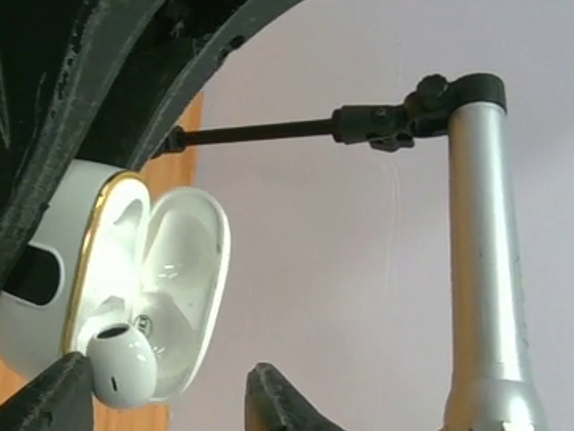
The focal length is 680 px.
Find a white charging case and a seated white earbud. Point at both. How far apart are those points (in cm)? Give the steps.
White charging case: pixel (123, 263), depth ~ 14.9 cm
Seated white earbud: pixel (123, 358), depth ~ 14.6 cm
Difference across the image ~ 2.1 cm
Depth difference = 14.9 - 14.6 = 0.3 cm
Total distance = sqrt(difference across the image**2 + depth difference**2) = sqrt(2.1**2 + 0.3**2) = 2.1 cm
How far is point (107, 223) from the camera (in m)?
0.14
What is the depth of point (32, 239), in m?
0.15
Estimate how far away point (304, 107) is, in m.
0.76
